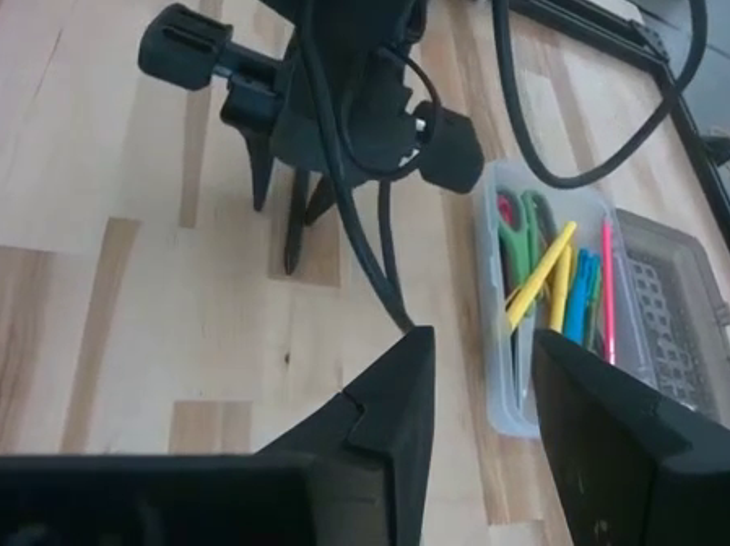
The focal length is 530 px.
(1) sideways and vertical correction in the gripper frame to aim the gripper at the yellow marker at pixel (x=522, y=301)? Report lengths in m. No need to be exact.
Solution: To center the yellow marker at pixel (x=522, y=301) on the tool axis, the gripper moves 0.05 m right and 0.10 m down.
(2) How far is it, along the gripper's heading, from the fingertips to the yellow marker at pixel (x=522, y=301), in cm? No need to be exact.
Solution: Roughly 24 cm.
